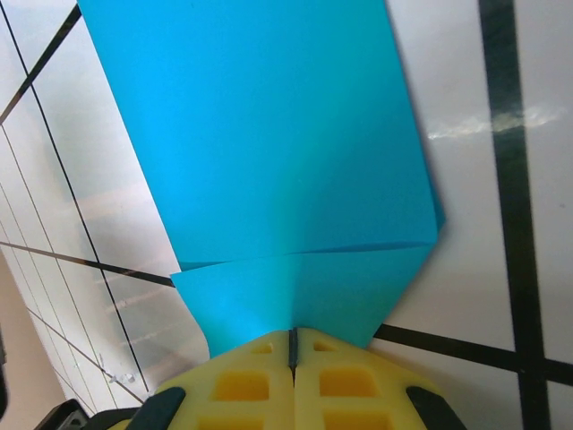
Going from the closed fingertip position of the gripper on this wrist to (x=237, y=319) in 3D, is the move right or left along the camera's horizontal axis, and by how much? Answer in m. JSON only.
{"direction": "left", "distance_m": 0.017}

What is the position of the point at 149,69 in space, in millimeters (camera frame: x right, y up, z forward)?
(-39, 42, 99)

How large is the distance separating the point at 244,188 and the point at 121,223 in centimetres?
9.0

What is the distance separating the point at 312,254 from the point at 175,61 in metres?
0.061

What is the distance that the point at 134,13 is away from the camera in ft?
0.313

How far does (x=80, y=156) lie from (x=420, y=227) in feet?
0.515

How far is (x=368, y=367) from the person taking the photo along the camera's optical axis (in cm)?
6.9

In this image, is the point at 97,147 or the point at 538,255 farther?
the point at 97,147

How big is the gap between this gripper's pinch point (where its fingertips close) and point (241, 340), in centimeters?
2.8

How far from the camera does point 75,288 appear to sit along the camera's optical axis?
0.839ft

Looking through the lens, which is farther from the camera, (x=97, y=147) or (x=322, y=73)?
(x=97, y=147)

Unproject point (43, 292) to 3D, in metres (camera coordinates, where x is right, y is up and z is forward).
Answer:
(-0.250, -0.076, 0.360)

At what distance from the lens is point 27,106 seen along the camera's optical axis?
0.190 metres

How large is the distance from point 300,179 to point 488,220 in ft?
0.120

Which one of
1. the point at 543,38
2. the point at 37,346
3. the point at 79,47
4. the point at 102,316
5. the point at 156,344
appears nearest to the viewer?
the point at 543,38

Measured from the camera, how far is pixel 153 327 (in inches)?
6.66

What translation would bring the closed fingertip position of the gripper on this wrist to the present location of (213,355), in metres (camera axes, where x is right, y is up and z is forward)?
(-0.029, -0.017, 0.040)

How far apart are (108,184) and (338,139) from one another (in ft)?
0.389

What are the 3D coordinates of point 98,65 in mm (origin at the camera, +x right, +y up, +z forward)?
(-65, 53, 120)

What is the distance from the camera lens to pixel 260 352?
7.8 centimetres

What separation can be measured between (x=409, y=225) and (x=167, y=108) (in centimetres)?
7.4

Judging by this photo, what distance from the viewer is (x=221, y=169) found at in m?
0.093

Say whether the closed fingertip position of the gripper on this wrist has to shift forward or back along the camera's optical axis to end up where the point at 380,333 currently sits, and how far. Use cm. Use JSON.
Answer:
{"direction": "back", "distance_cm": 1.8}

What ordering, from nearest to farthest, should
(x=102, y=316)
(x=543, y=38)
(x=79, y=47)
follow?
(x=543, y=38) < (x=79, y=47) < (x=102, y=316)

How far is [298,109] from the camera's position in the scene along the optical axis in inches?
2.75

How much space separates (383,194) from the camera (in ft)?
0.208

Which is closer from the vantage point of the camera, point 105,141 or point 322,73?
point 322,73
